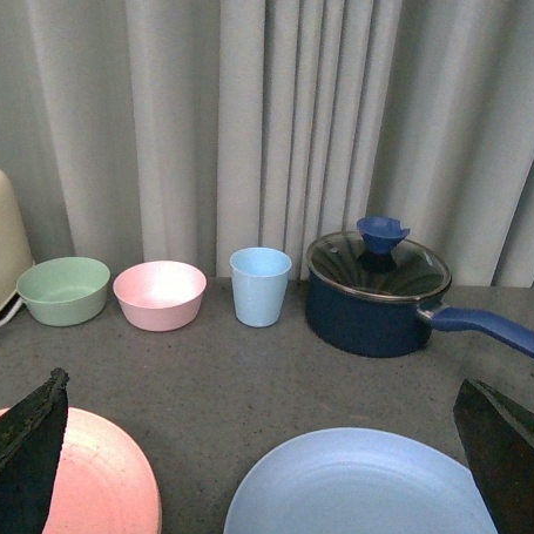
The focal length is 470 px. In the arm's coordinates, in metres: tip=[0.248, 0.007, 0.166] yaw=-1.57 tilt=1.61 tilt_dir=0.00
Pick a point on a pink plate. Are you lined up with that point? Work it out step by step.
Pink plate: at (106, 513)
Spot straight below the gripper: below the image
Gap right in the image ≈ -0.101 m
Gap up in the image ≈ 0.154 m
Image right, in the arm's axes = (cos(yaw), sin(yaw)) = (cos(-1.57), sin(-1.57)) = (0.001, -1.000)
Image up, in the arm's axes = (-sin(yaw), cos(yaw)) = (1.000, 0.001)
Move = gap right * image right + gap up * image up = -0.101 * (0.001, -1.000) + 0.154 * (1.000, 0.001) = (0.154, 0.101) m
Target = tip + move = (0.248, 0.007) + (0.154, 0.101) = (0.402, 0.108) m
Length of the move = sqrt(0.154^2 + 0.101^2) = 0.184 m
Lined up (within 0.02 m)? 0.184 >= 0.02, so no
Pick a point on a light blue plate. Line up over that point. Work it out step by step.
Light blue plate: at (364, 495)
Spot straight below the gripper: below the image
Gap right in the image ≈ 0.102 m
Gap up in the image ≈ 0.177 m
Image right, in the arm's axes = (cos(yaw), sin(yaw)) = (cos(-1.57), sin(-1.57)) = (0.001, -1.000)
Image up, in the arm's axes = (-sin(yaw), cos(yaw)) = (1.000, 0.001)
Move = gap right * image right + gap up * image up = 0.102 * (0.001, -1.000) + 0.177 * (1.000, 0.001) = (0.177, -0.102) m
Target = tip + move = (0.248, 0.007) + (0.177, -0.102) = (0.425, -0.095) m
Length of the move = sqrt(0.177^2 + (-0.102)^2) = 0.204 m
Lined up before the move (within 0.02 m)? 0.204 >= 0.02, so no
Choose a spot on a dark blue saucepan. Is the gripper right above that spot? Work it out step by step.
Dark blue saucepan: at (390, 323)
Spot straight below the gripper: below the image
Gap right in the image ≈ 0.171 m
Gap up in the image ≈ 0.352 m
Image right, in the arm's axes = (cos(yaw), sin(yaw)) = (cos(-1.57), sin(-1.57)) = (0.001, -1.000)
Image up, in the arm's axes = (-sin(yaw), cos(yaw)) = (1.000, 0.001)
Move = gap right * image right + gap up * image up = 0.171 * (0.001, -1.000) + 0.352 * (1.000, 0.001) = (0.352, -0.171) m
Target = tip + move = (0.248, 0.007) + (0.352, -0.171) = (0.600, -0.164) m
Length of the move = sqrt(0.352^2 + (-0.171)^2) = 0.391 m
Lined up (within 0.02 m)? 0.391 >= 0.02, so no
